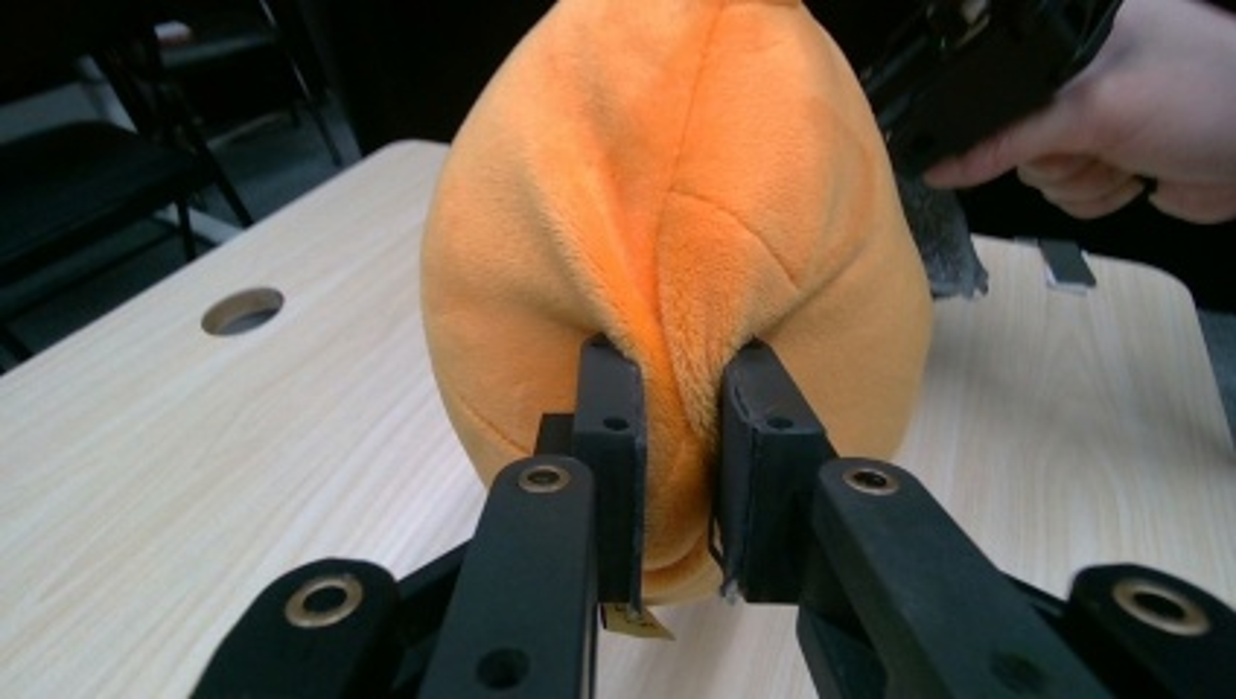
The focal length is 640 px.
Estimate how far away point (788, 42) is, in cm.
9.5
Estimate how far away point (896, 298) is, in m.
0.116
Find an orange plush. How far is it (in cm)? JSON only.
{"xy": [666, 214], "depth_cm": 9.7}
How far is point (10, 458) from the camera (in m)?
0.317
